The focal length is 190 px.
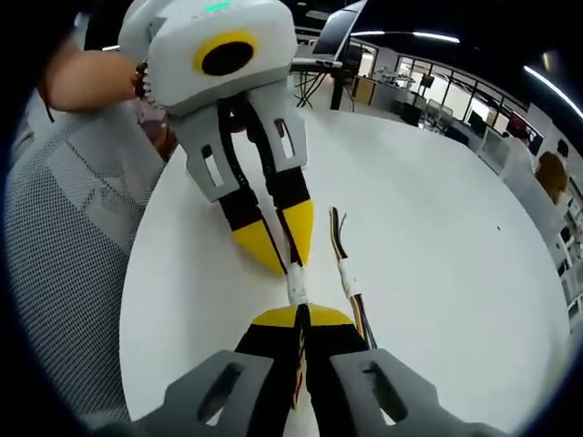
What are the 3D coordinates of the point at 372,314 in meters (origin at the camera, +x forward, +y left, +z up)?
(0.135, -0.059, -0.075)

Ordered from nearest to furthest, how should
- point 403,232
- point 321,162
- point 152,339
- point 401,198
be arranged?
point 152,339
point 403,232
point 401,198
point 321,162

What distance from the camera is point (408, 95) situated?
3.49m

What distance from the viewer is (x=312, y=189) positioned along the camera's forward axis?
230mm

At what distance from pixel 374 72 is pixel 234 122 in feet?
19.19

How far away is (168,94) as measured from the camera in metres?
0.06

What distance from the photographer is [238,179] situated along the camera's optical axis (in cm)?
11.4

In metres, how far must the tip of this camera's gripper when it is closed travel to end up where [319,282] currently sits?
0.03

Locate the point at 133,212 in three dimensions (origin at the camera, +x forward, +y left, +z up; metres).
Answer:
(0.183, 0.216, 0.012)

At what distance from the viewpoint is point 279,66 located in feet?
0.26

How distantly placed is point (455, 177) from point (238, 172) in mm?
481

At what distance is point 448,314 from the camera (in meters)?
0.13

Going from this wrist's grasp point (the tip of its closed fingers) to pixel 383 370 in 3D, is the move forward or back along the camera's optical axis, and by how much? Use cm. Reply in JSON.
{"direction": "back", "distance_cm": 8.2}

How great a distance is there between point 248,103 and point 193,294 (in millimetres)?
146

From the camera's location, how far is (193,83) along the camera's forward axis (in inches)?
2.53

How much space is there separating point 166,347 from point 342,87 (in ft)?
2.67

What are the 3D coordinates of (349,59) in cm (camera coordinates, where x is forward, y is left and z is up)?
(382.0, -141.6, 454.0)

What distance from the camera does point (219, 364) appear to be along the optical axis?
0.05 meters

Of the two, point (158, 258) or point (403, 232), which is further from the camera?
point (403, 232)

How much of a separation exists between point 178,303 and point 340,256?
145mm

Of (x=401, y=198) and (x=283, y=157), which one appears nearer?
(x=283, y=157)

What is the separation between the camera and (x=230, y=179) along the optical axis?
112mm

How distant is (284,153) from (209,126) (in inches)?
2.05

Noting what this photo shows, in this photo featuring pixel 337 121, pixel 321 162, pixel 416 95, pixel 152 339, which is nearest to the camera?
pixel 152 339

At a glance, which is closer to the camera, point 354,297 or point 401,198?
point 354,297

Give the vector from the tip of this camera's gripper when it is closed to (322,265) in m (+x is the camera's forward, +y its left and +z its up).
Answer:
(0.035, -0.009, 0.018)

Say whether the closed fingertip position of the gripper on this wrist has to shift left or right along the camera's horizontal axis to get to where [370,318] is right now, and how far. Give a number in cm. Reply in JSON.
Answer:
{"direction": "right", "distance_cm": 4.6}
